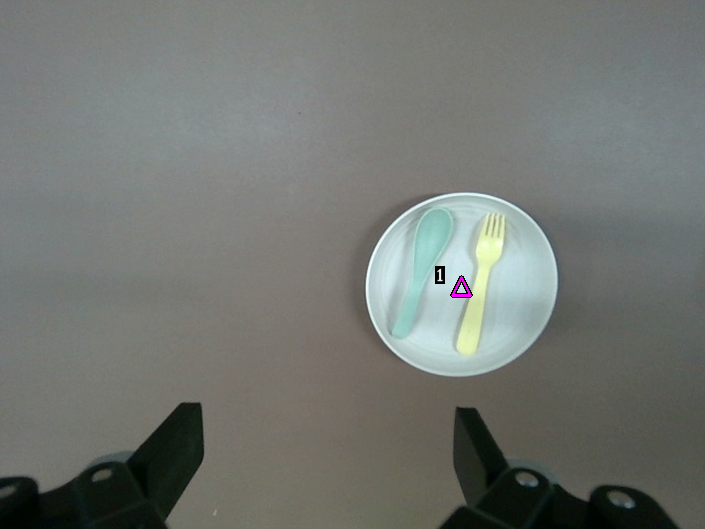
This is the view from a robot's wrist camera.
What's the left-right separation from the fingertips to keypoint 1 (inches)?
5.0 inches to the right
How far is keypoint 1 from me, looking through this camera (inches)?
18.5 inches
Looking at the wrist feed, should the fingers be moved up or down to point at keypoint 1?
Up
